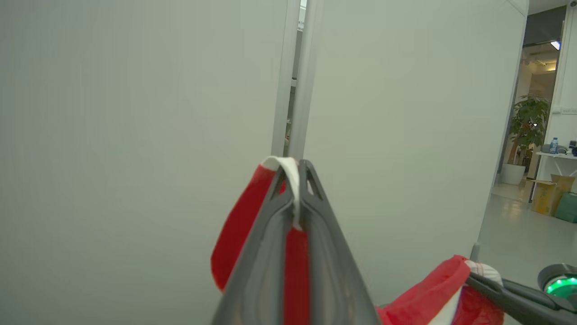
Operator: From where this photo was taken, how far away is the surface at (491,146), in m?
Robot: 0.87 meters.
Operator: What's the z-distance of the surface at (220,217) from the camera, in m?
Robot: 0.47 meters.
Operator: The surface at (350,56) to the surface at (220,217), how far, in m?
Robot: 0.48 meters.
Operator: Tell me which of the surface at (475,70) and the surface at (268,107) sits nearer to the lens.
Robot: The surface at (268,107).
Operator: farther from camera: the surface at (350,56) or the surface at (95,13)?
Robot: The surface at (350,56).
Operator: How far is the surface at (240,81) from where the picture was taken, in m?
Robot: 0.44 meters.
